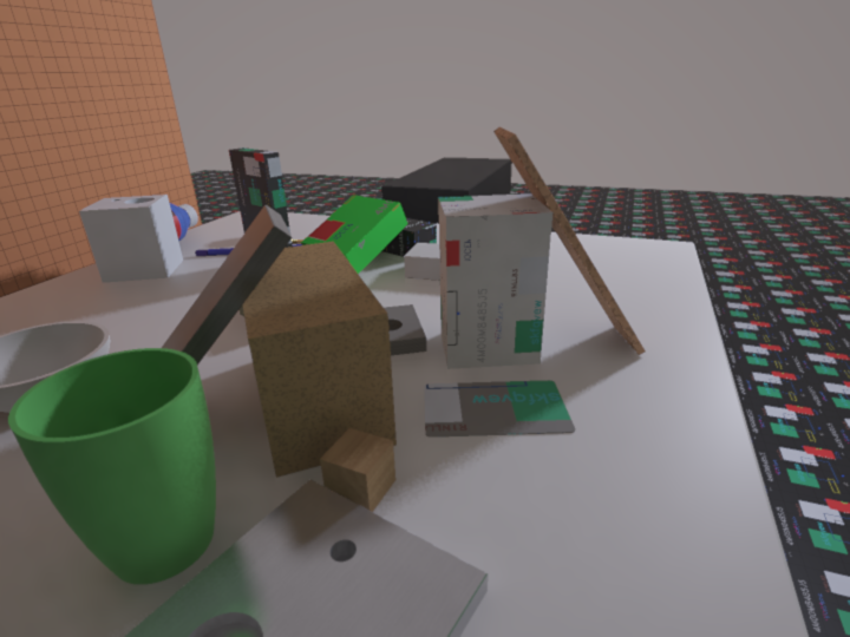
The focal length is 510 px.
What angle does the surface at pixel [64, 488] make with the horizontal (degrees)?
87
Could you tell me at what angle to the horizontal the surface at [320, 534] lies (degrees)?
0
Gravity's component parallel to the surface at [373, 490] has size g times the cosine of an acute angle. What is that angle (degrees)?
1
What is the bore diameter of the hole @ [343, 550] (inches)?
0.4
